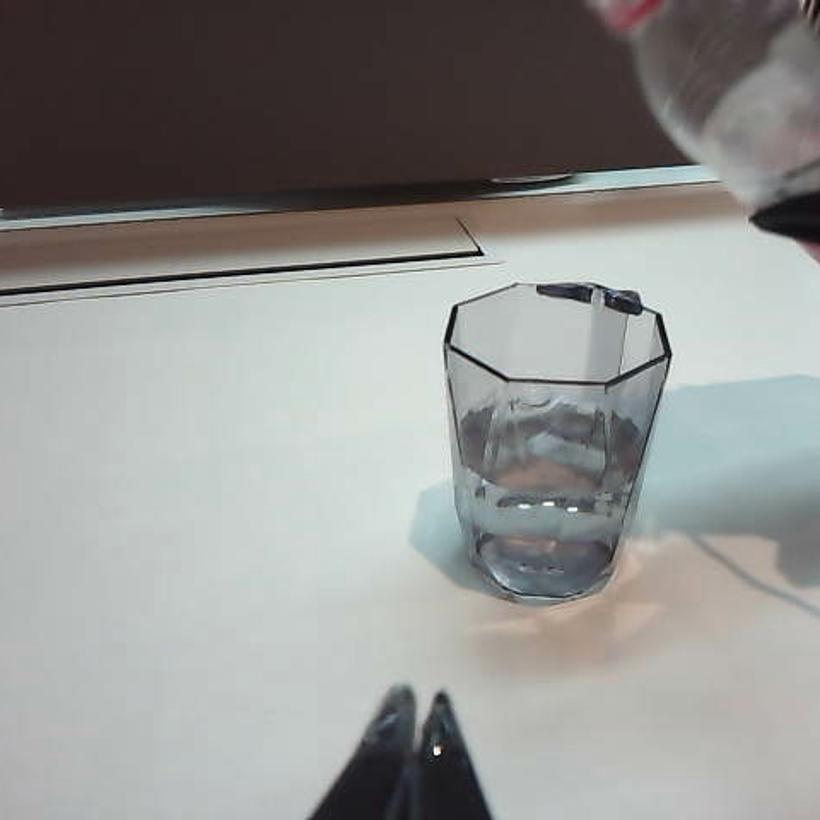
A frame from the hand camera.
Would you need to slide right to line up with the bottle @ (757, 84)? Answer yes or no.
Yes
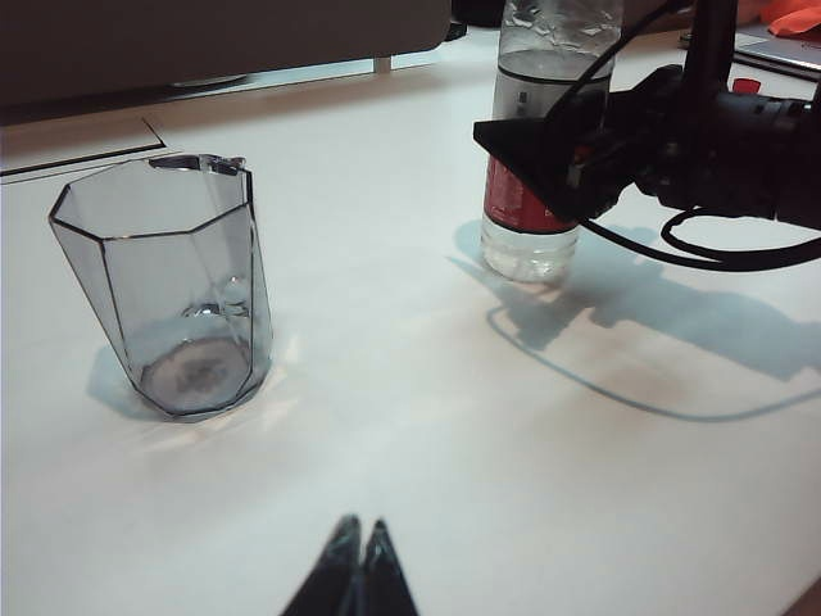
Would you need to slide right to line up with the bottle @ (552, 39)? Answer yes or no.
Yes
